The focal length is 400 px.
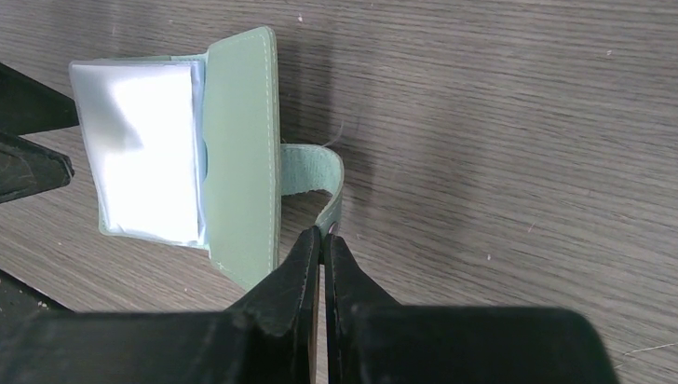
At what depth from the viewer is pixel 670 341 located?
0.144 m

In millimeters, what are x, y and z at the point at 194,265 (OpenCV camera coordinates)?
(-83, 42, 228)

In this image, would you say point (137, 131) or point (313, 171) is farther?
point (137, 131)

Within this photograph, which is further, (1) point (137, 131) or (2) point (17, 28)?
(2) point (17, 28)

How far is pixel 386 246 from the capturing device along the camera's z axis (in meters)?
0.181

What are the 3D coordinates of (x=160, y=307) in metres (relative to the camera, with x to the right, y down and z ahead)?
(-0.110, 0.071, 0.244)

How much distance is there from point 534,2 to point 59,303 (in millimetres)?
342

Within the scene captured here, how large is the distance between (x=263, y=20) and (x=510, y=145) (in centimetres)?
12.4

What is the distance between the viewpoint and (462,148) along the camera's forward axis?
0.162 metres

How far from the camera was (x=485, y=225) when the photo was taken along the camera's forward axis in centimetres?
16.3

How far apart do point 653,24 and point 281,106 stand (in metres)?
0.143

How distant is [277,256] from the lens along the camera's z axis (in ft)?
0.513

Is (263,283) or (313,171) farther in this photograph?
(313,171)

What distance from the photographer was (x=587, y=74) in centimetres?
14.3

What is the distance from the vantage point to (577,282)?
6.02 inches

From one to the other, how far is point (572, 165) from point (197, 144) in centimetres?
16.0

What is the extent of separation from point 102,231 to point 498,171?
0.216 meters

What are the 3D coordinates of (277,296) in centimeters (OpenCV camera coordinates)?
(-1.3, 2.2, 8.5)

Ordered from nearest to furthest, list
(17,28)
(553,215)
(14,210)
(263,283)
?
(263,283)
(553,215)
(17,28)
(14,210)

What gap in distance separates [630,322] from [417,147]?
0.101 meters

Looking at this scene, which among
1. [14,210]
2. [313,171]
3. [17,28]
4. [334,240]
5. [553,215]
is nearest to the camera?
[334,240]

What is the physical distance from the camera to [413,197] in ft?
0.567

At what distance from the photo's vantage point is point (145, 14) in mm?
215
